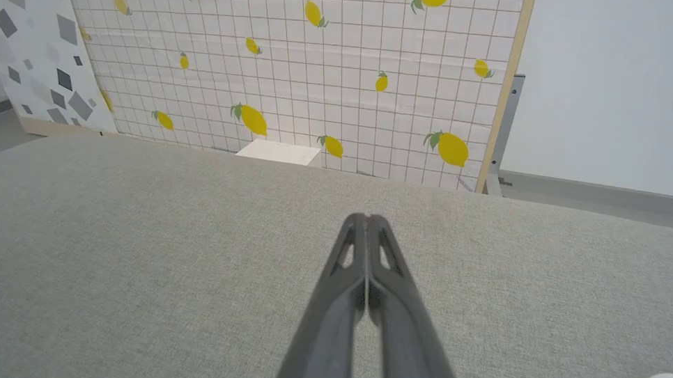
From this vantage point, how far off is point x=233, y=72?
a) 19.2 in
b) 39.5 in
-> b
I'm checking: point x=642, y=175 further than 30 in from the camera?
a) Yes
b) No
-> a
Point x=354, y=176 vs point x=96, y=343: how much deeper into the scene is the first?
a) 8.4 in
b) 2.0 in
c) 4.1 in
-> a
